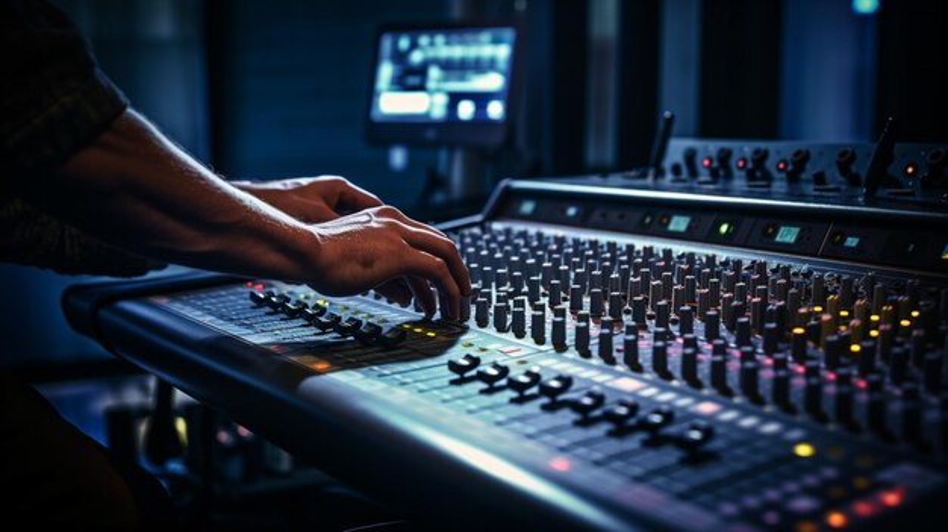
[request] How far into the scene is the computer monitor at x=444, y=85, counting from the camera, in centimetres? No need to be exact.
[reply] 440 cm from the camera.
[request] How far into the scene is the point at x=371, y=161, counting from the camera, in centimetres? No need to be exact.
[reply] 598 cm from the camera.
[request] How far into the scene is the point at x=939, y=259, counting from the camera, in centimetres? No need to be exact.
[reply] 256 cm from the camera.
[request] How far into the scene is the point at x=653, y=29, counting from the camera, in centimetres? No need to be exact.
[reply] 469 cm from the camera.
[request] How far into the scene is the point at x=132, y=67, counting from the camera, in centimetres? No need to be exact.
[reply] 592 cm from the camera.
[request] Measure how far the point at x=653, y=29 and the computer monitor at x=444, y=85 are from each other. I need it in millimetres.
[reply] About 757 mm apart.
